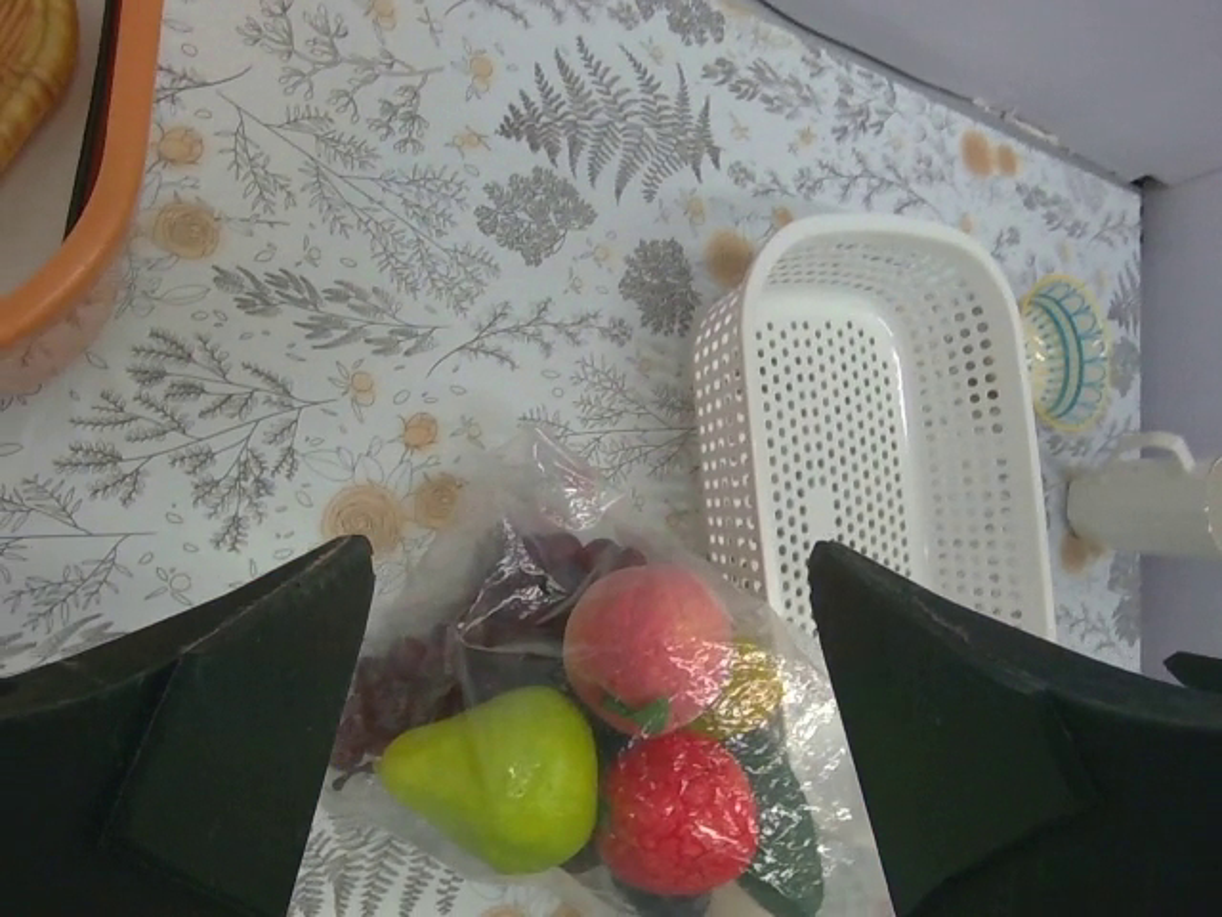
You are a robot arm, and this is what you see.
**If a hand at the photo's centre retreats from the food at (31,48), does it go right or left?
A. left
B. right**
B. right

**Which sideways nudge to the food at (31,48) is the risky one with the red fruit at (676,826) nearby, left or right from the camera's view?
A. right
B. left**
A. right

